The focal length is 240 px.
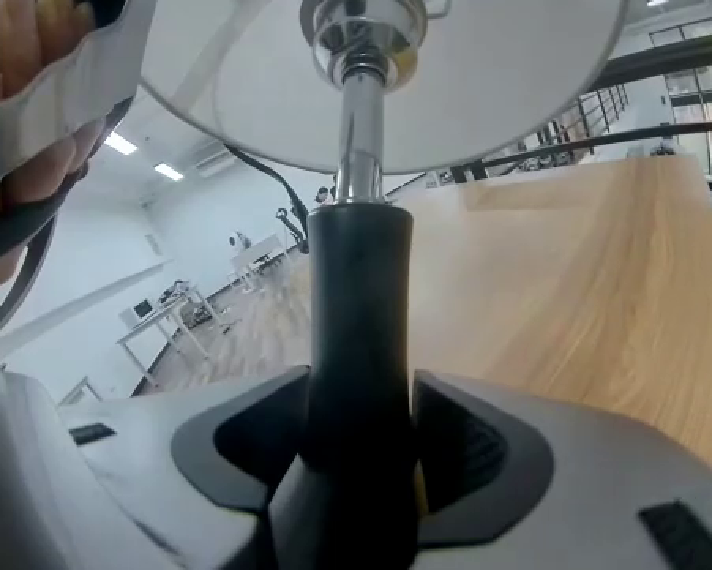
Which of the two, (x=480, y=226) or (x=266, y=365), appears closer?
(x=480, y=226)

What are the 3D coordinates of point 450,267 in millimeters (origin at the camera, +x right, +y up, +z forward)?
(177, 29, 425)

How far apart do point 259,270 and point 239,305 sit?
1.36 meters

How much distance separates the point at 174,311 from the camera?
97.93 inches

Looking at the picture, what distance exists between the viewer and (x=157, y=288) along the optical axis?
13.608 ft

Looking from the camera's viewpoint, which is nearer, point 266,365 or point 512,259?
point 512,259

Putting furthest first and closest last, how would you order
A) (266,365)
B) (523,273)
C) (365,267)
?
(266,365) > (523,273) > (365,267)

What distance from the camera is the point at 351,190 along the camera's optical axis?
0.09 meters

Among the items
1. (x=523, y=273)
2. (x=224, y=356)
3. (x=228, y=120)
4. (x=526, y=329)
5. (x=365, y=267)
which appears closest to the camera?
(x=365, y=267)

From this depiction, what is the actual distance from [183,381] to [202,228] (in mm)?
3657

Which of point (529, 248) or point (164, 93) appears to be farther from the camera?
point (529, 248)

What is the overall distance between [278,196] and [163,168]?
2339mm

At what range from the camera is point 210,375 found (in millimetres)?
2226

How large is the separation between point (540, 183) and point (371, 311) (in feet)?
2.38

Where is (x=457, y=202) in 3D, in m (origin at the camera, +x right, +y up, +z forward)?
(0.349, 0.275, 0.741)

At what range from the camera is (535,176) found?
0.59m

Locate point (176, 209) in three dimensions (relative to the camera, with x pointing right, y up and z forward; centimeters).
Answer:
(-418.1, 159.0, 459.0)

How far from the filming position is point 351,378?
90 mm

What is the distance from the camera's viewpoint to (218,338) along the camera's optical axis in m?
3.03

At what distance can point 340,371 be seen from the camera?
0.09 meters

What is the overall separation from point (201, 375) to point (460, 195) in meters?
2.86

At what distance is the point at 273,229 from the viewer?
4901 mm

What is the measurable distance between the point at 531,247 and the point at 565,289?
13.0cm
